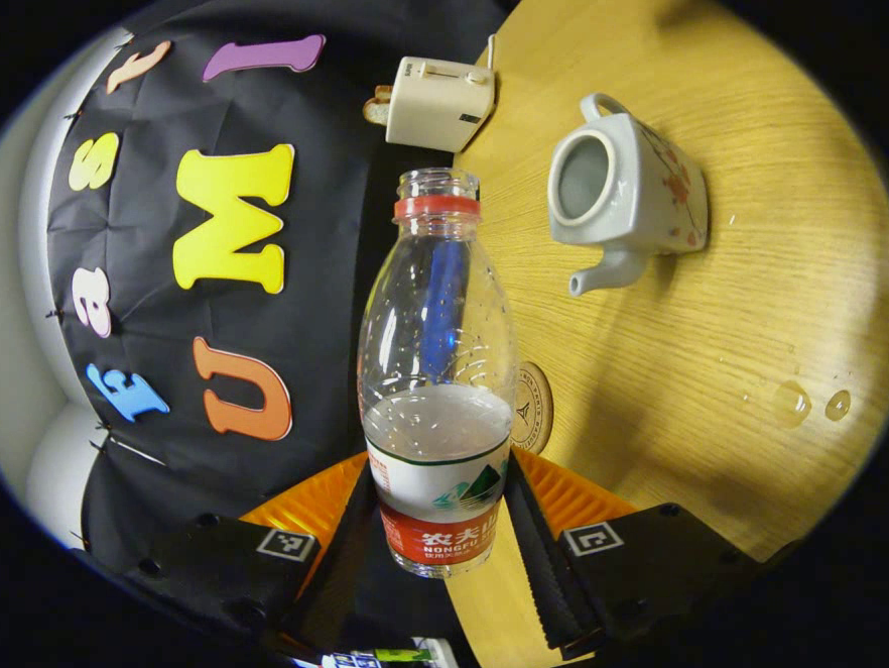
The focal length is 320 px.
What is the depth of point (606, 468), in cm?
16.5
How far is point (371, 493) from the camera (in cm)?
11.0
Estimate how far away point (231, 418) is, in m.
0.617
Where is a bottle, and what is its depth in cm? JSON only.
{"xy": [437, 333], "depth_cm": 9.4}
